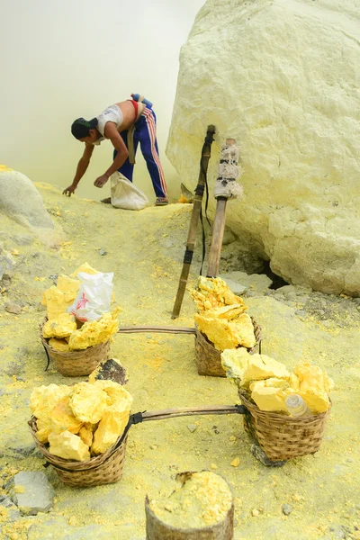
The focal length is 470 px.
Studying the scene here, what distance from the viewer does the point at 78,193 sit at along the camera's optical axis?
598 cm

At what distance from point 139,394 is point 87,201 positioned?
9.43ft

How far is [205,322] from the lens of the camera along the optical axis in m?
2.39

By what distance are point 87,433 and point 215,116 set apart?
2319 millimetres

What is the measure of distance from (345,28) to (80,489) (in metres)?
3.25

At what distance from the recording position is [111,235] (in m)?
4.14

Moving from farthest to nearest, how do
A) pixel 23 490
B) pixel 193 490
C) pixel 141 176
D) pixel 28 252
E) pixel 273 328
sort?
pixel 141 176, pixel 28 252, pixel 273 328, pixel 23 490, pixel 193 490

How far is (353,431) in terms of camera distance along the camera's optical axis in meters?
2.01

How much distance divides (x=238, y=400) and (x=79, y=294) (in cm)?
99

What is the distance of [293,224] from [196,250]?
90 cm

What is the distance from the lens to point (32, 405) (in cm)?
171

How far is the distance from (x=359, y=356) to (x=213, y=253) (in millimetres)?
1056

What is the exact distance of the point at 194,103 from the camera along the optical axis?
3.29m

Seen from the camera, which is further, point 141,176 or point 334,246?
point 141,176

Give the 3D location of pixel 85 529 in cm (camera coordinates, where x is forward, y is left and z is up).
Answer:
(146, 29, -81)

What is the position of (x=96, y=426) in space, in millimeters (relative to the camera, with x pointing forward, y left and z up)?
(1690, 302, -566)

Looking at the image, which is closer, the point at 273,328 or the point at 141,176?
the point at 273,328

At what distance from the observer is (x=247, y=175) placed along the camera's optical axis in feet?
10.5

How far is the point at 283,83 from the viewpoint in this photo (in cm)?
309

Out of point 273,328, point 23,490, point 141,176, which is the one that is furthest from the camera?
point 141,176

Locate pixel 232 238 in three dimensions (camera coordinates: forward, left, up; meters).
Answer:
(3.84, -0.43, 0.26)

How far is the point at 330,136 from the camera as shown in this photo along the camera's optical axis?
10.0ft

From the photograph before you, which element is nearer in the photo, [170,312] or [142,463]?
[142,463]
